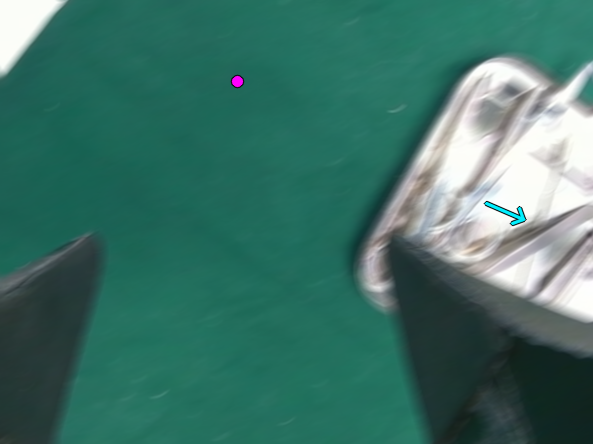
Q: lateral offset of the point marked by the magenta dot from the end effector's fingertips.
left by 0.8cm
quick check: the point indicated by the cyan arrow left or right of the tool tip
right
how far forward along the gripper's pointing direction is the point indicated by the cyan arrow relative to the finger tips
9.2cm
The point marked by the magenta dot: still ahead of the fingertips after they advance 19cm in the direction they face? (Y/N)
N
